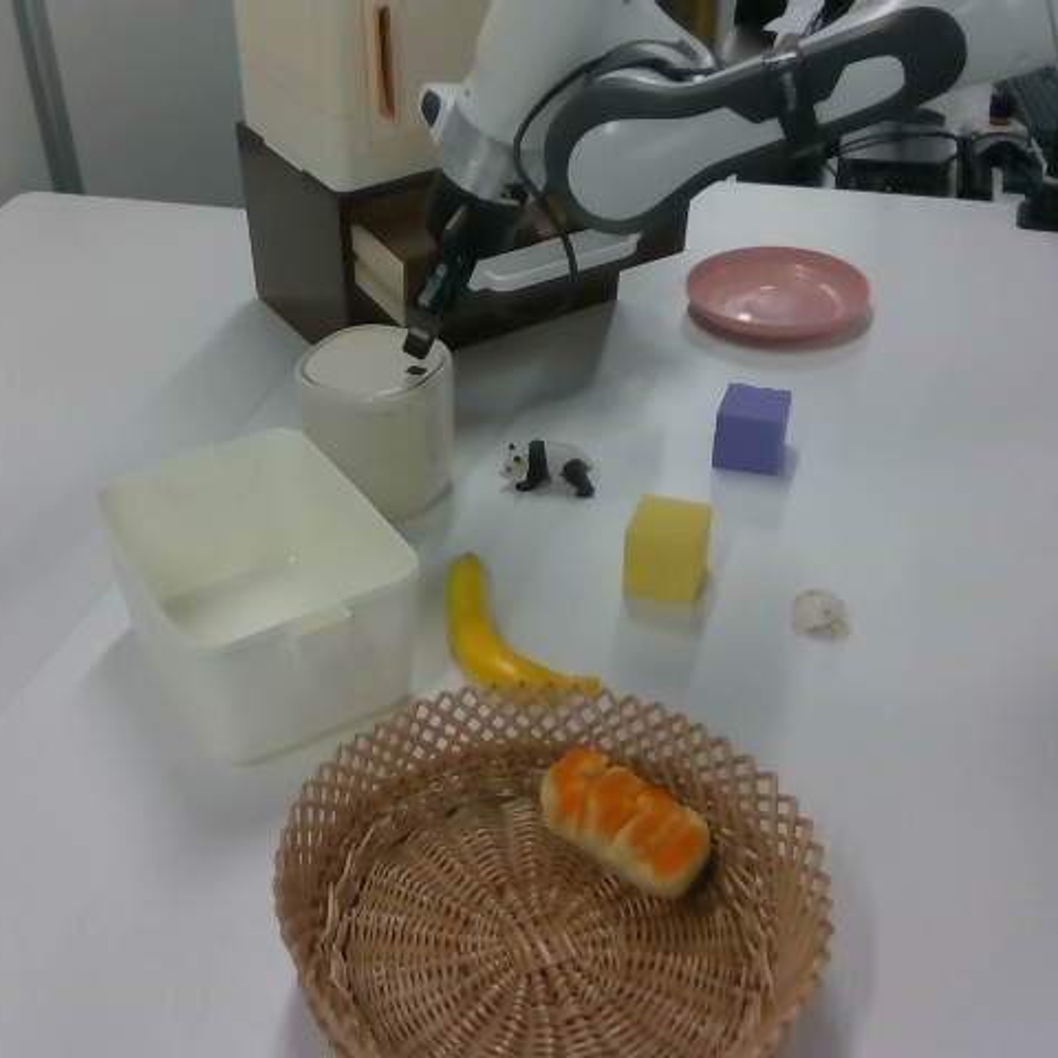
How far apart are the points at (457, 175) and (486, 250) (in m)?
0.068
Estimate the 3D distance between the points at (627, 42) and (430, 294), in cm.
23.7
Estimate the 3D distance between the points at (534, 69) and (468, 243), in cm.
15.0
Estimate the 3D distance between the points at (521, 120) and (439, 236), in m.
0.120
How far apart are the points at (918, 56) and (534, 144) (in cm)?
26.9
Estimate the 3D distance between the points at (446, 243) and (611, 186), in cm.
19.9
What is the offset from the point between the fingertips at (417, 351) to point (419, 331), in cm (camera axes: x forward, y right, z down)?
-2.8, 0.1, -1.3
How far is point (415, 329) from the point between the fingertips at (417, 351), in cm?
3.3
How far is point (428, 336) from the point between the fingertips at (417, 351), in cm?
3.4
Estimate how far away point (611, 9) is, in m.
0.905
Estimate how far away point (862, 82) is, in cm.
80.8
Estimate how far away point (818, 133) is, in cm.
83.2
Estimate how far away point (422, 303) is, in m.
1.053
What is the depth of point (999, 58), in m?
0.811
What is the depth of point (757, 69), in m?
0.824
